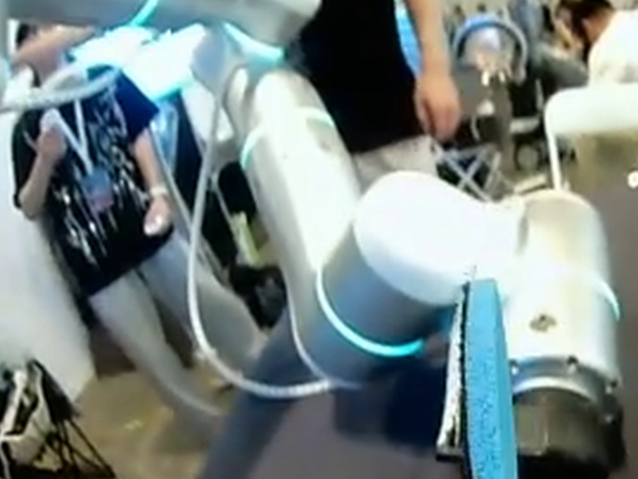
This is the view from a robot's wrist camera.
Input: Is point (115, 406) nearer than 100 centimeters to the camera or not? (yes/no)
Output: no
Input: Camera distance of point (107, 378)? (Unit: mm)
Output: 2924 millimeters
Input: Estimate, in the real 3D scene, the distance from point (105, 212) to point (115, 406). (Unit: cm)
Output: 140.7 centimeters
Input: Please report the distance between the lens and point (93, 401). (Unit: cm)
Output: 271.8 centimeters
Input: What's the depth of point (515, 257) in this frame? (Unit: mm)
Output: 323 millimeters
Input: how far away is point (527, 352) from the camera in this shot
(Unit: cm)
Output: 25.9 centimeters
